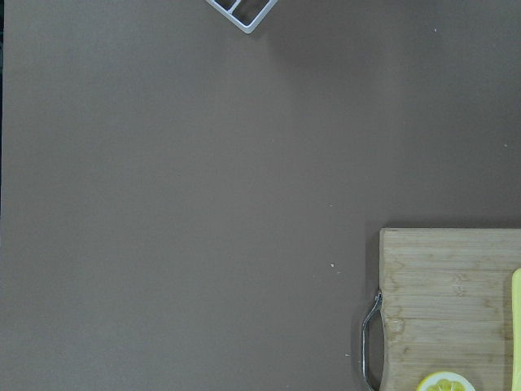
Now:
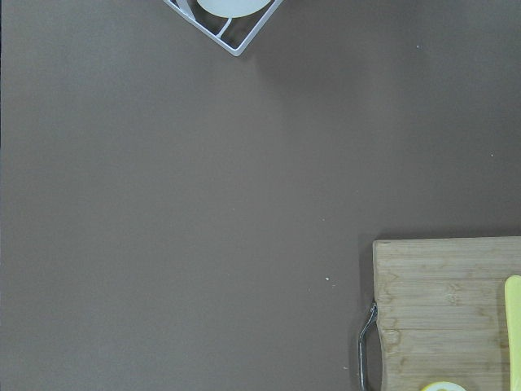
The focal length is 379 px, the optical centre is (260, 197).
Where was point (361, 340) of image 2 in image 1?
[364, 328]
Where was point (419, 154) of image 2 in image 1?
[431, 142]
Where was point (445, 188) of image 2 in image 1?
[456, 177]
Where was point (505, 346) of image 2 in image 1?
[510, 338]
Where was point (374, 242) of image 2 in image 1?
[382, 229]
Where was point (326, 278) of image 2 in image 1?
[332, 265]
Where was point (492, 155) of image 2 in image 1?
[505, 145]
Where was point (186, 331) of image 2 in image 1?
[188, 313]
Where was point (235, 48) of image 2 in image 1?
[247, 25]
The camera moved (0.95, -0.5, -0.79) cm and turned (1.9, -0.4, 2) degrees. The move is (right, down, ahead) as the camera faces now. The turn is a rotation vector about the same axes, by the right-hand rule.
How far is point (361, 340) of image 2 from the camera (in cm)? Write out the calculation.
In image 1: (364, 328)
Lens distortion: small
Without the rotation = (364, 328) rotated by (-1.9, 0.4, -2) degrees = (373, 339)
Disparity in x = 373 - 361 = 12 px
Pixels from centre = 373 - 260 = 113 px
Depth = (focal length * move right - pixels from centre * move ahead) / disparity = (379 * 0.95 - 113 * (-0.79)) / 12 = (360.05 - (-89.27)) / 12 = 449.32 / 12 = 37.4 cm
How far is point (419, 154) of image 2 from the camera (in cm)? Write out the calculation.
In image 1: (431, 142)
Lens distortion: small
Without the rotation = (431, 142) rotated by (-1.9, 0.4, -2) degrees = (432, 149)
Disparity in x = 432 - 419 = 13 px
Pixels from centre = 432 - 260 = 172 px
Depth = (focal length * move right - pixels from centre * move ahead) / disparity = (379 * 0.95 - 172 * (-0.79)) / 13 = (360.05 - (-135.88)) / 13 = 495.93 / 13 = 38.1 cm
